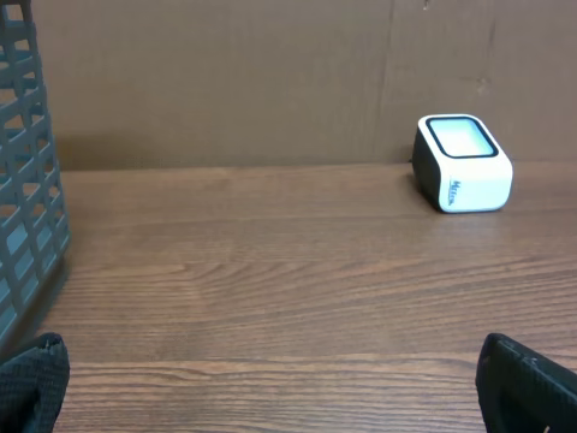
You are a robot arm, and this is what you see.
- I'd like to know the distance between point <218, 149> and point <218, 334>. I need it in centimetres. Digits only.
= 36.5
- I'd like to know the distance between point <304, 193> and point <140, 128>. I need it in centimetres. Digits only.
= 27.9
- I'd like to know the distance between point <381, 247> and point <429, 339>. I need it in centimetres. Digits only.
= 12.9
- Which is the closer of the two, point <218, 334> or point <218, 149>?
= point <218, 334>
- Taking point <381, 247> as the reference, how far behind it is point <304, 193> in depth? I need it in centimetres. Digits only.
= 11.0
